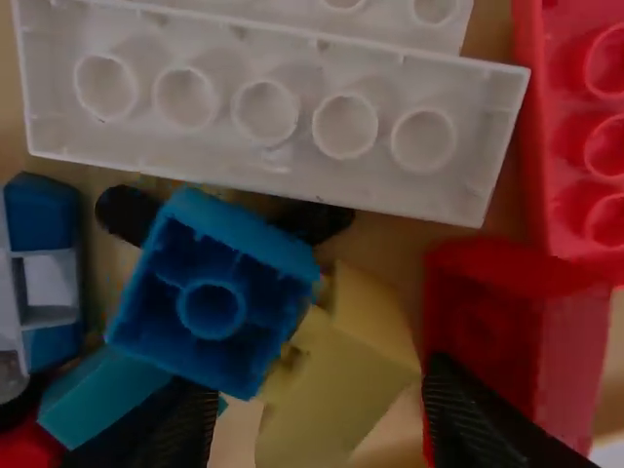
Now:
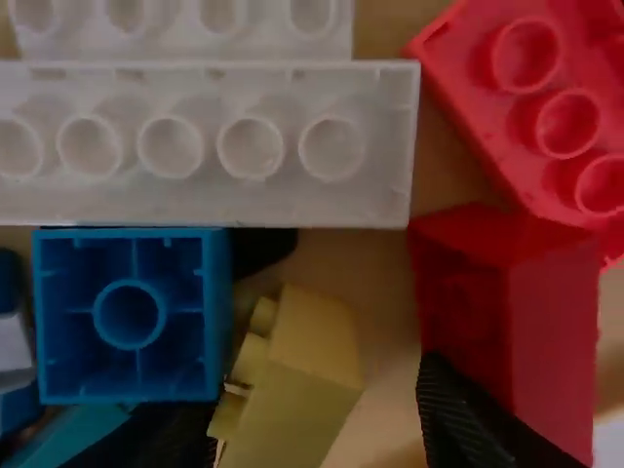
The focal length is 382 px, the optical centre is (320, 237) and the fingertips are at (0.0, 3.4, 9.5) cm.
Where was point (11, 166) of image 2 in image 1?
[99, 103]
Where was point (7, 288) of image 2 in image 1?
[66, 225]
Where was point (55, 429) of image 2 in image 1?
[91, 370]
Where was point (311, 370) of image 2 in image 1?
[371, 344]
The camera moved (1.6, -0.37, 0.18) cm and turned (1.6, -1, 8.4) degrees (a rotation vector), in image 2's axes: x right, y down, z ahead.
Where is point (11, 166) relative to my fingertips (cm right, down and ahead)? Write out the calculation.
In image 1: (99, 103)
Lens distortion: small
Corrected for the turn = (99, 103) rotated by (-1.6, 1, -8.4) degrees = (93, 149)
Shift in x = 93 - 11 = 82 px
Pixels from centre = 93 - 320 = -227 px
Depth = (focal length × move right - pixels from centre × move ahead) / shift = (382 × 1.6 - (-227) × 0.18) / 82 = (611.2 - (-40.86)) / 82 = 652.06 / 82 = 8.0 cm
Right of the camera = (x - centre x) × depth / focal length = (11 - 320) × 8.0 / 382 = -6.5 cm
Down from the camera = (y - centre y) × depth / focal length = (166 - 237) × 8.0 / 382 = -1.5 cm
From the fingertips = (right, down, depth) - fingertips = (-6.5, -1.5, 8.0) - (0.0, 3.4, 9.5) = (-6.5, -4.9, -1.5) cm
Between the fingers? no
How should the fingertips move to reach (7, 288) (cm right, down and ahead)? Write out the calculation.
In image 1: (66, 225)
Lens distortion: small
Corrected for the turn = (66, 225) rotated by (-1.6, 1, -8.4) degrees = (77, 272)
Shift in x = 77 - 7 = 70 px
Pixels from centre = 77 - 320 = -243 px
Depth = (focal length × move right - pixels from centre × move ahead) / shift = (382 × 1.6 - (-243) × 0.18) / 70 = (611.2 - (-43.74)) / 70 = 654.94 / 70 = 9.4 cm
Right of the camera = (x - centre x) × depth / focal length = (7 - 320) × 9.4 / 382 = -7.7 cm
Down from the camera = (y - centre y) × depth / focal length = (288 - 237) × 9.4 / 382 = 1.3 cm
From the fingertips = (right, down, depth) - fingertips = (-7.7, 1.3, 9.4) - (0.0, 3.4, 9.5) = (-7.7, -2.1, -0.1) cm
Between the fingers? no
